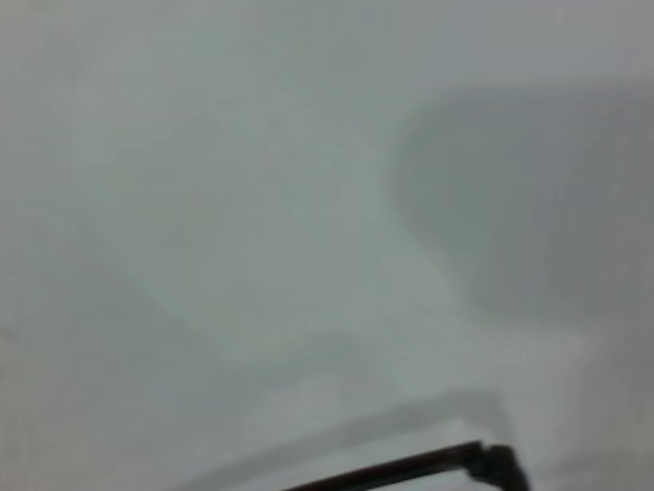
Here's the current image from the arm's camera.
Tell me how far into the scene the spot at pixel (x=342, y=483) sits, measured from the camera. Use cm. Leave out the unit.
24.0

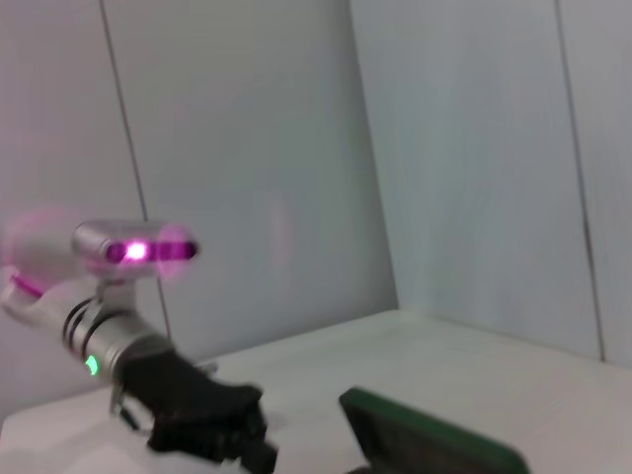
Tell me how far into the scene the spot at pixel (x=500, y=281) sits, measured from the camera. Use cm. Leave out the unit.
78.9

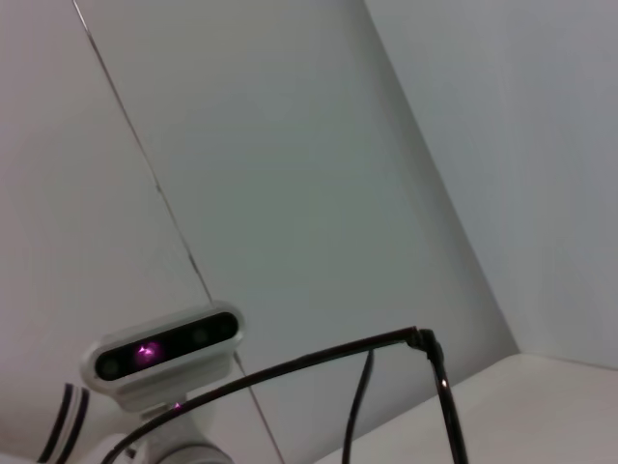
Tell me how far into the scene the spot at pixel (x=250, y=347) sits, measured from the camera. Use cm. Leave out the unit.
79.3

